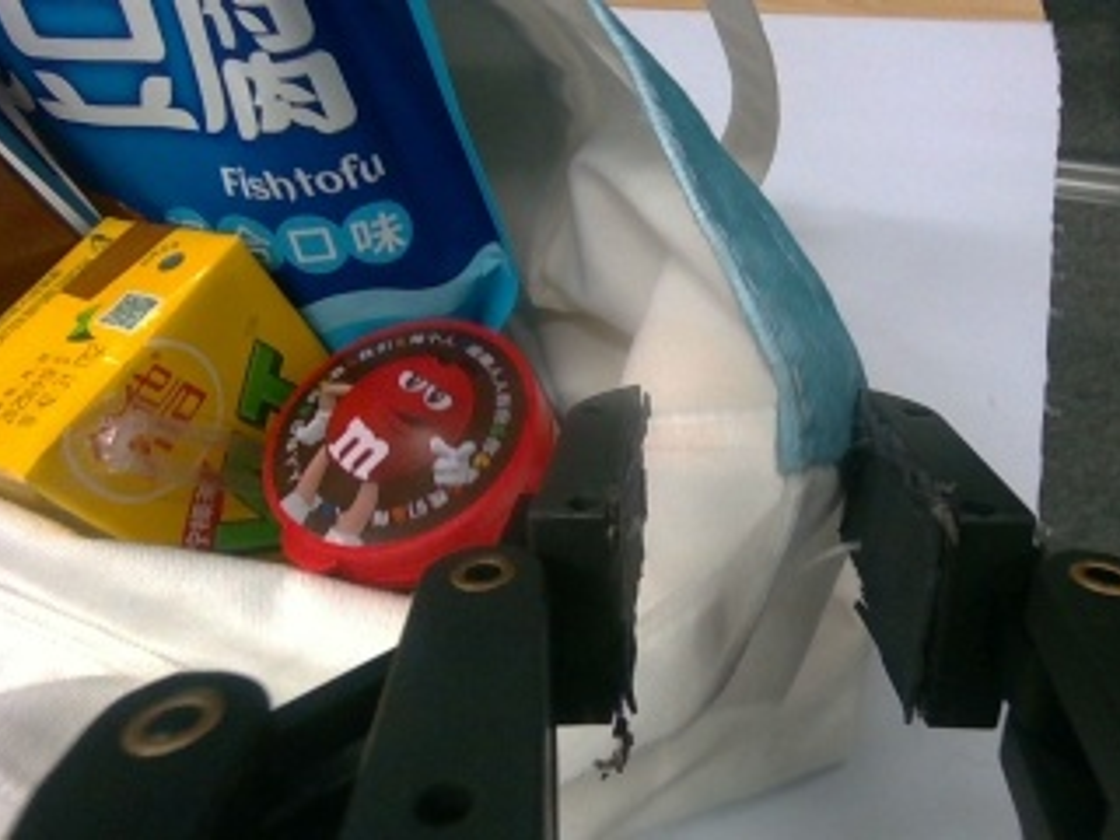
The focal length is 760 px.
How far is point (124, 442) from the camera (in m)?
0.15
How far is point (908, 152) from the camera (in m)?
0.32
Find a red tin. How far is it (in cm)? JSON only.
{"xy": [407, 442], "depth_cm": 16.7}
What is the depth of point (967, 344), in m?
0.26
